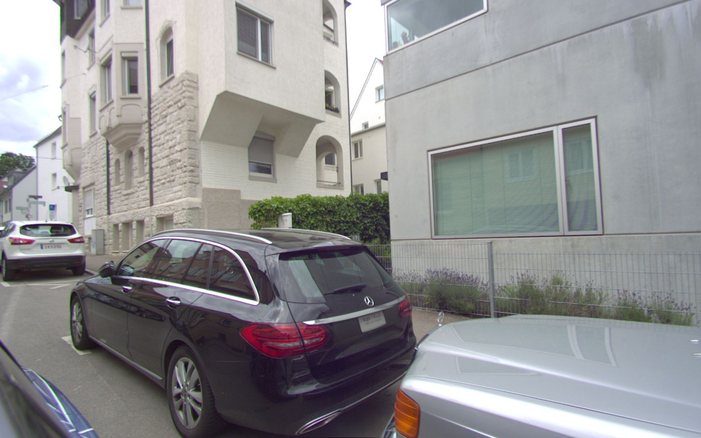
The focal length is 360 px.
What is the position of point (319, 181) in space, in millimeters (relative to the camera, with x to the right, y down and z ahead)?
(-1086, -1505, 15596)

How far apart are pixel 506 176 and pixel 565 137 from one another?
13.6 m

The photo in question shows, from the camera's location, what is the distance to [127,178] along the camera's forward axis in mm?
14879

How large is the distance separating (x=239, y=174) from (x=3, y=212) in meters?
49.2

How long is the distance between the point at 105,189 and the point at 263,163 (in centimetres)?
837

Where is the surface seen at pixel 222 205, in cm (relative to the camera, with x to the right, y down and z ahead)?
(-394, -39, 1172)

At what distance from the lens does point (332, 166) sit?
20.6m

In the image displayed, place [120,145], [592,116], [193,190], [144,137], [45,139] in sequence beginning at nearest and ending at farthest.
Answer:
[592,116]
[193,190]
[144,137]
[120,145]
[45,139]

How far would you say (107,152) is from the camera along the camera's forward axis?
16.0 meters

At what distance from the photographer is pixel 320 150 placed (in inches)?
692

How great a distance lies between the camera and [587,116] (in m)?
5.32

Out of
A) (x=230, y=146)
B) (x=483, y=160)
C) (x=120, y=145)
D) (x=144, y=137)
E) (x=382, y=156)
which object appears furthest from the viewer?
(x=382, y=156)

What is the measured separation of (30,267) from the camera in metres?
9.42

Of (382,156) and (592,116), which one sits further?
(382,156)

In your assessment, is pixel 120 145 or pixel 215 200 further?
pixel 120 145

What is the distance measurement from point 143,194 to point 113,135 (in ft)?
9.66

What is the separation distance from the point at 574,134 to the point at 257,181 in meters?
9.91

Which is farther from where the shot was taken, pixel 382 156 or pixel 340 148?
pixel 382 156

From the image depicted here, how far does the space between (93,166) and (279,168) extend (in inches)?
412

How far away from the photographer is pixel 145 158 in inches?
527

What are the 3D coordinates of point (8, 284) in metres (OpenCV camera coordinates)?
(-8.18, 1.58, 8.86)

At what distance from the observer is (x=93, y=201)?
17.9m

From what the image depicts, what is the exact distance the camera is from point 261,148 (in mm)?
13272
